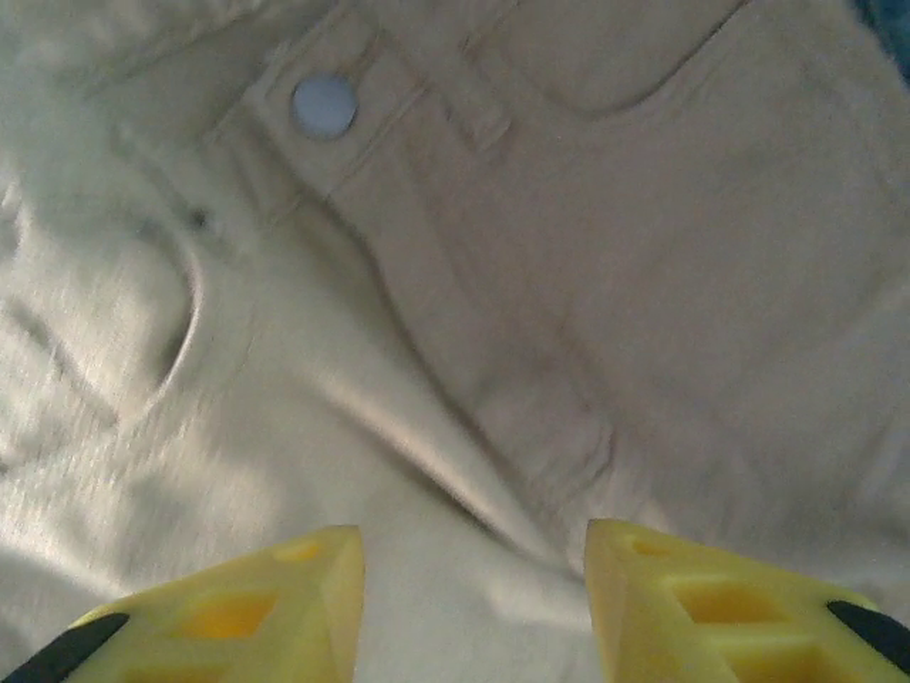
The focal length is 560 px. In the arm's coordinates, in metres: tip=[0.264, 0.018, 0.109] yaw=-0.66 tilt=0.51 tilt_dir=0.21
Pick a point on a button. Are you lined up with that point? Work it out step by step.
Button: pixel (323, 104)
Spot straight below the gripper: (371, 432)
Gap right in the image ≈ -0.013 m
Gap up in the image ≈ 0.103 m
Image right, in the arm's axes = (cos(yaw), sin(yaw)) = (cos(-0.66), sin(-0.66)) = (0.790, -0.613)
Image up, in the arm's axes = (-sin(yaw), cos(yaw)) = (0.613, 0.790)
Move = gap right * image right + gap up * image up = -0.013 * (0.790, -0.613) + 0.103 * (0.613, 0.790) = (0.053, 0.089) m
New position = tip + move = (0.264, 0.018) + (0.053, 0.089) = (0.317, 0.107) m
Distance to move = sqrt(0.053^2 + 0.089^2) = 0.104 m
Lined up (within 0.02 m)? 0.104 >= 0.02, so no
